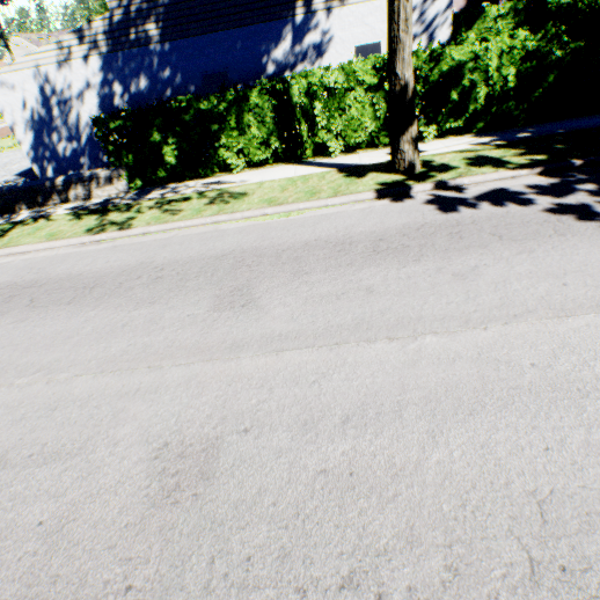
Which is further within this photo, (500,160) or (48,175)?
(48,175)

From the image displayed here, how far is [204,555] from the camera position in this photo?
2.86 metres

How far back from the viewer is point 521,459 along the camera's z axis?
2976 millimetres

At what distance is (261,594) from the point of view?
259 centimetres

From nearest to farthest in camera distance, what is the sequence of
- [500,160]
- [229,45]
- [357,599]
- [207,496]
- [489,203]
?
[357,599], [207,496], [489,203], [500,160], [229,45]

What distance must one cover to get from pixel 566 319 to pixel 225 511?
161 inches

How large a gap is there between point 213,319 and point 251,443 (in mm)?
2211

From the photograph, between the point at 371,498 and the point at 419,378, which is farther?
the point at 419,378

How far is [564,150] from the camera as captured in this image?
798 centimetres

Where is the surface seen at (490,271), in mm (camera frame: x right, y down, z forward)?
(2666, -392, 5078)

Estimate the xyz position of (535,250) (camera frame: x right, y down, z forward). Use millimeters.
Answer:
(3448, -715, 5287)

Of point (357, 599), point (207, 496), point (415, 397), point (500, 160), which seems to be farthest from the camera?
point (500, 160)

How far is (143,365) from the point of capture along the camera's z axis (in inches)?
189

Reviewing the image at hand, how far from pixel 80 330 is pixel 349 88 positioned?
8.54 m

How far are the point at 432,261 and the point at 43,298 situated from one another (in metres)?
6.73

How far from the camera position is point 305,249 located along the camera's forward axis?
21.5 feet

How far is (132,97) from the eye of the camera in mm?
12734

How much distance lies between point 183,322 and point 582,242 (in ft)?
19.3

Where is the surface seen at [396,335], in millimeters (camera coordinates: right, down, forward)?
(1165, 426, 4399)

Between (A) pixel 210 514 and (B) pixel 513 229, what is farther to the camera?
(B) pixel 513 229

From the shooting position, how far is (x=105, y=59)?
1211 centimetres

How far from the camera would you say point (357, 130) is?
10.1 metres

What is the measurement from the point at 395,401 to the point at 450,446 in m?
0.65
